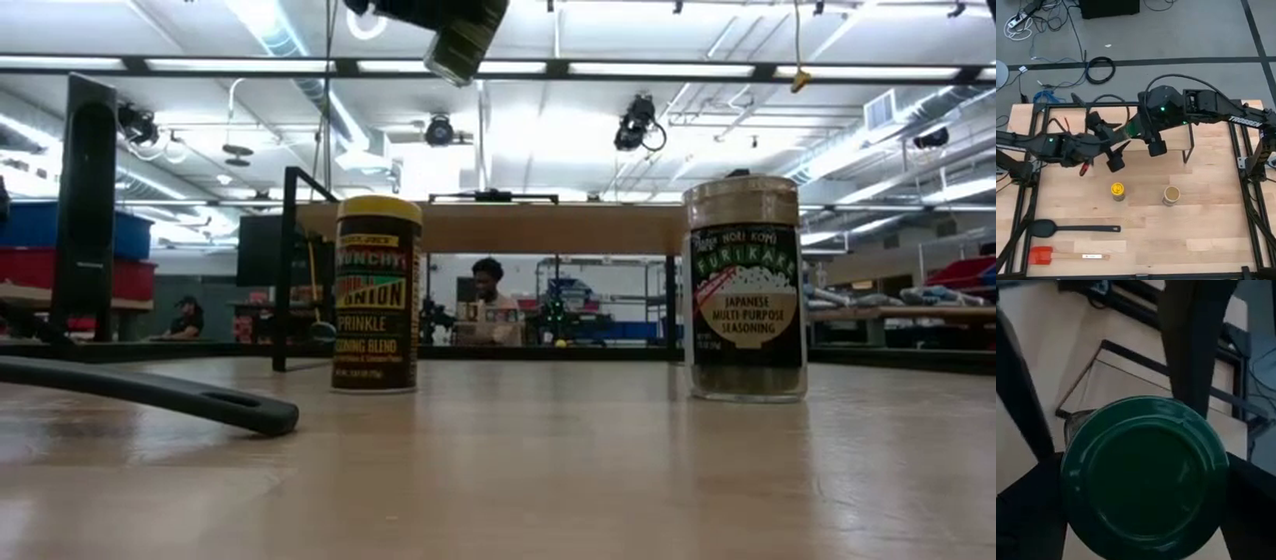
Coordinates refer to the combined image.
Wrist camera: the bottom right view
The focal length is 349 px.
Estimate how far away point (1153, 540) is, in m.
0.088
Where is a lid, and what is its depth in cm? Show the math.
Position in the image: (1145, 481)
Endpoints: (1061, 481), (1226, 481)
Size in the image = 1226 - 1061 = 165 px
True size ≈ 4.3 cm
Depth = focal length × true size / size in the image = 349 × 4.3 / 165 = 9.1 cm
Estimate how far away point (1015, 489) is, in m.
0.078
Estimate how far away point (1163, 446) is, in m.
0.088
